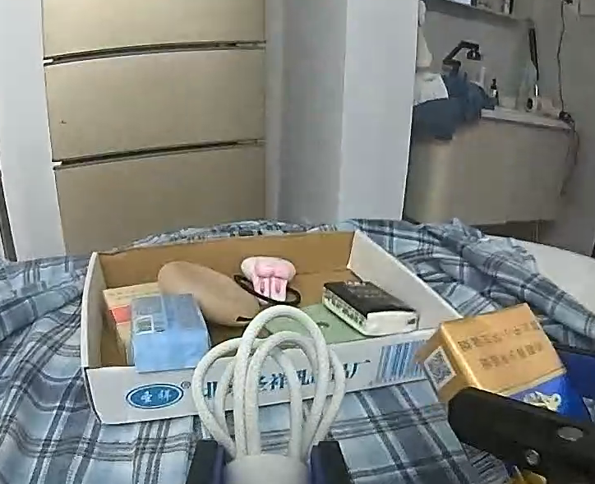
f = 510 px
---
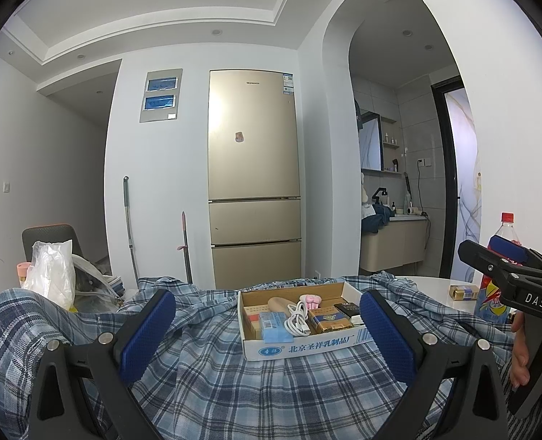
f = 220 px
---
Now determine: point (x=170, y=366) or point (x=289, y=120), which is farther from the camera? point (x=289, y=120)
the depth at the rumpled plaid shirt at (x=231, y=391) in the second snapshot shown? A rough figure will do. ~21 cm
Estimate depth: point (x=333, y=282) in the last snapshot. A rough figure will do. ~51 cm
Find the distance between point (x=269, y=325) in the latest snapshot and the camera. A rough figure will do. ~28 cm
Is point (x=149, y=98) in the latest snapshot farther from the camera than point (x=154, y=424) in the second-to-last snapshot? yep
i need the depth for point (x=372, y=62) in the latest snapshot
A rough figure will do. ~161 cm
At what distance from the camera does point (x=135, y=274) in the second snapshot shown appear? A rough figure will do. ~156 cm
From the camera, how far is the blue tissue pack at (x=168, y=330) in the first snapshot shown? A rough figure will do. ~26 cm
